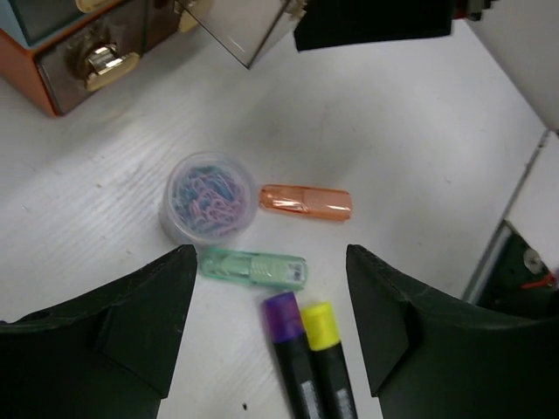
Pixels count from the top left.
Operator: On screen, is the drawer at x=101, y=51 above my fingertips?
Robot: yes
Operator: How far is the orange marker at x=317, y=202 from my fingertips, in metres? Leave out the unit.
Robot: 0.148
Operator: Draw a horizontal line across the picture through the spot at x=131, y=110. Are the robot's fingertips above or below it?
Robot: below
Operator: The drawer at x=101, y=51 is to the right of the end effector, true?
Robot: no
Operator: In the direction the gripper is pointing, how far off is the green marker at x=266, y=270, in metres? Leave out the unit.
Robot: 0.050
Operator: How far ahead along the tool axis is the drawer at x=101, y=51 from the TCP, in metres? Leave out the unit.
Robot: 0.129
